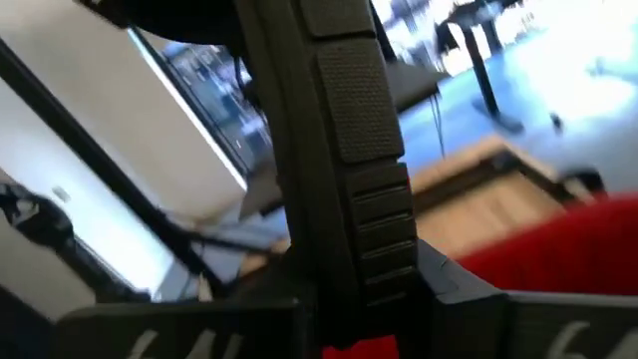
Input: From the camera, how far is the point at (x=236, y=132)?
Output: 3.476 m
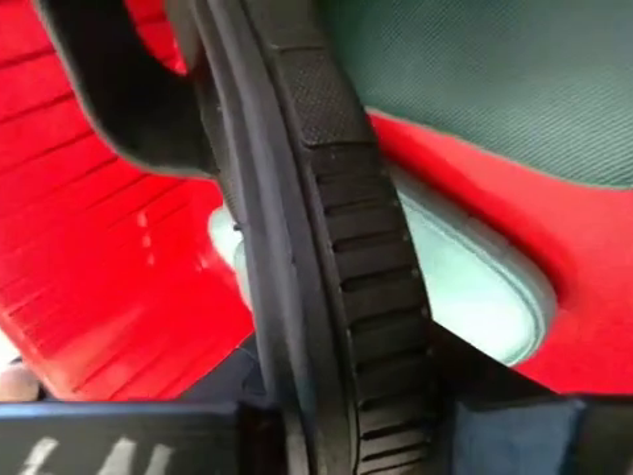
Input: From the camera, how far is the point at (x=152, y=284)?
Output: 0.459 m
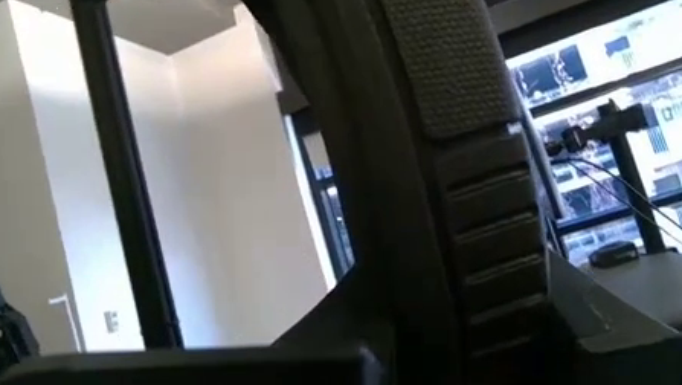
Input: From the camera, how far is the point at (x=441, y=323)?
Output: 0.070 m
